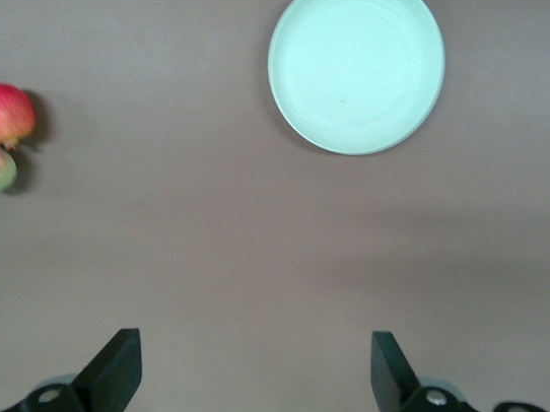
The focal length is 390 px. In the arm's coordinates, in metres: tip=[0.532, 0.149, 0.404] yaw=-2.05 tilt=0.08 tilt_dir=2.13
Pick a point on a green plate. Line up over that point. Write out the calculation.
Green plate: pixel (356, 61)
Spot straight below the gripper: (287, 186)
Gap right in the image ≈ 0.094 m
Gap up in the image ≈ 0.170 m
Image right, in the arm's axes = (cos(yaw), sin(yaw)) = (cos(-2.05), sin(-2.05)) = (-0.461, -0.887)
Image up, in the arm's axes = (-sin(yaw), cos(yaw)) = (0.887, -0.461)
Move = gap right × image right + gap up × image up = 0.094 × (-0.461, -0.887) + 0.170 × (0.887, -0.461) = (0.107, -0.162) m
Goal = tip + move = (0.532, 0.149) + (0.107, -0.162) = (0.639, -0.013) m
Length of the move = √(0.107² + (-0.162)²) = 0.194 m
Lined up to begin with (within 0.02 m)? 0.194 ≥ 0.02, so no
